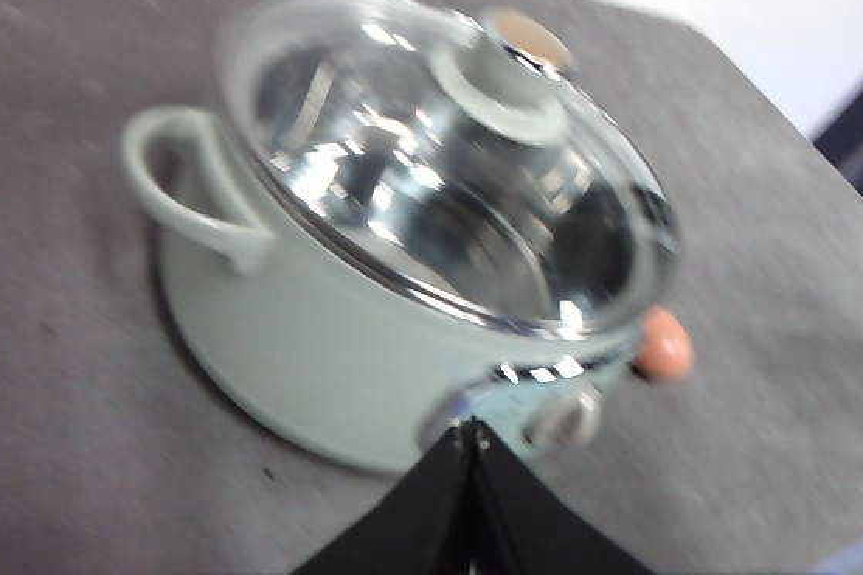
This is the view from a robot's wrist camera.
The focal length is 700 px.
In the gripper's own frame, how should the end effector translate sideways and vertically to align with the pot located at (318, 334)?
left: 2.3 in and down: 1.4 in
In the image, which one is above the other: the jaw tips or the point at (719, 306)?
the point at (719, 306)
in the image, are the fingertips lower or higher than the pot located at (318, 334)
lower
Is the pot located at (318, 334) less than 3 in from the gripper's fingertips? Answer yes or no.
no
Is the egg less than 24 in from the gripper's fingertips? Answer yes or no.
yes
